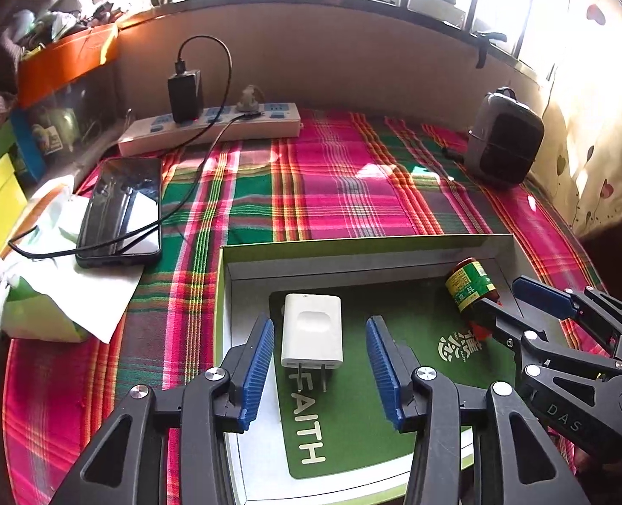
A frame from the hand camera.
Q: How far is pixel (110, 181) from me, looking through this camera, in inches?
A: It's roughly 7.9 in from the lens.
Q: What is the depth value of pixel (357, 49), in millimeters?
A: Close to 348 mm.
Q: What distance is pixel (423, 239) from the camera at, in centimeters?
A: It's 17.1 cm away.
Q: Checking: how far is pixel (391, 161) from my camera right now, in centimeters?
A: 30.8 cm from the camera.
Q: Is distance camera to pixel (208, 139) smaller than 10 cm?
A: No.
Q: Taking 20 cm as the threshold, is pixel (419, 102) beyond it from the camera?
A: Yes.
